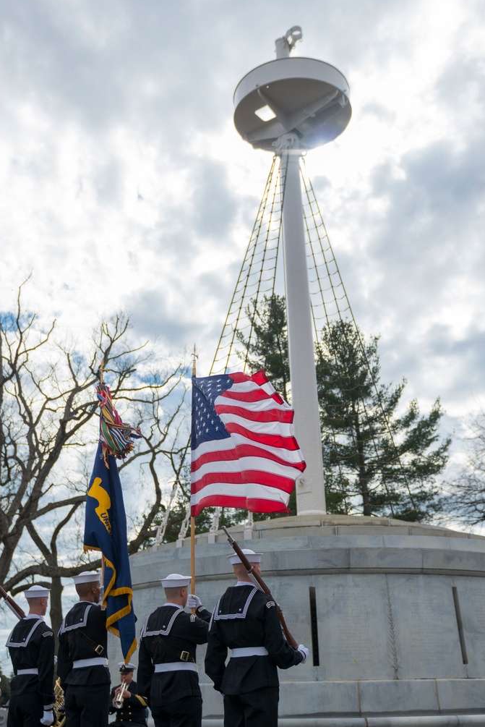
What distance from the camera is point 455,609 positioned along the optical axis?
1298 centimetres

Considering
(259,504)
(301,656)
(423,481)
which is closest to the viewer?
(301,656)

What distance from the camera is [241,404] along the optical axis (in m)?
9.61

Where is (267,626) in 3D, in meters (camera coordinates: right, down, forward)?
(0.18, 1.93, 5.91)

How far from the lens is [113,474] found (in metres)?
8.59

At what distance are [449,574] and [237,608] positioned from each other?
8.01m

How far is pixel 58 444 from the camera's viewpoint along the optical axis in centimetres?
2753

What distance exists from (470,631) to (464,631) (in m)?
0.11

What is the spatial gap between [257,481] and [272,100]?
12.8m

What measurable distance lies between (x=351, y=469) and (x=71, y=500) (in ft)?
39.2

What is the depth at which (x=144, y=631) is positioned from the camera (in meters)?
6.58

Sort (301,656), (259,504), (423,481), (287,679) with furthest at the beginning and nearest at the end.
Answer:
(423,481) → (287,679) → (259,504) → (301,656)

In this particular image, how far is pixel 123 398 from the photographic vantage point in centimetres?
2996

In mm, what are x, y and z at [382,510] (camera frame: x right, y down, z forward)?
(5845, 6141, 33713)

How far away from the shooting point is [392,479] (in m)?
32.8

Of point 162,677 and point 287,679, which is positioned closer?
point 162,677

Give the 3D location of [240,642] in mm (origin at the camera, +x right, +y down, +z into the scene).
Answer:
(-19, 2070, 5959)

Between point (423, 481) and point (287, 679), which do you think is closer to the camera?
point (287, 679)

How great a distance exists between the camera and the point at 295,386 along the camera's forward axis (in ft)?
58.1

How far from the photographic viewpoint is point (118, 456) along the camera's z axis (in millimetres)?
8754

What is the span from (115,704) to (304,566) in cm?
348

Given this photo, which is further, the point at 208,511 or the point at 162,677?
the point at 208,511

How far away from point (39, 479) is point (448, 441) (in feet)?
56.5
